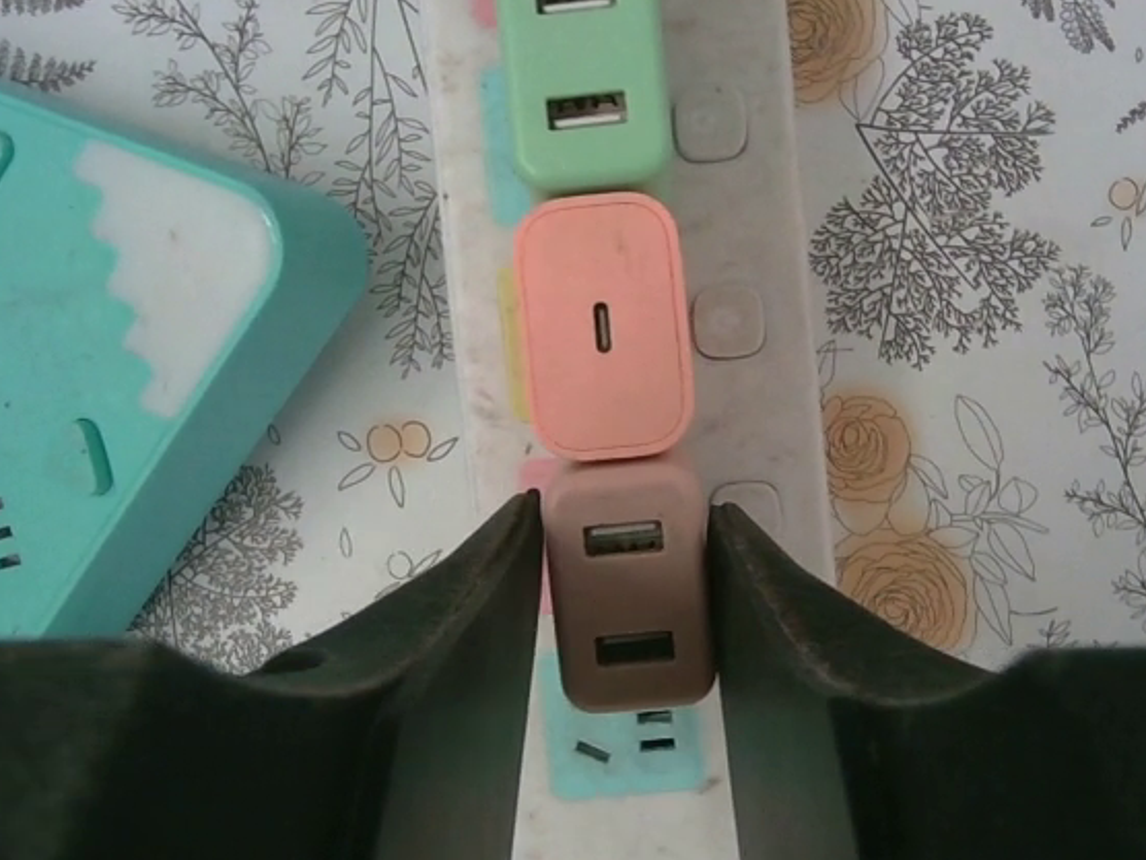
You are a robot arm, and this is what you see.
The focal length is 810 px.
The estimated width of the brown plug near (625, 582) is 2.5 centimetres.
Of the teal triangular socket block and the green plug near (574, 56), the lower depth value goes to the green plug.
The estimated distance from the green plug near (574, 56) to the brown plug near (625, 582) is 8.2 centimetres.
The longest side of the brown plug near (625, 582) is approximately 4.0 centimetres.
Along the camera's viewing axis, the pink plug near (604, 326) is 13.0 centimetres out.
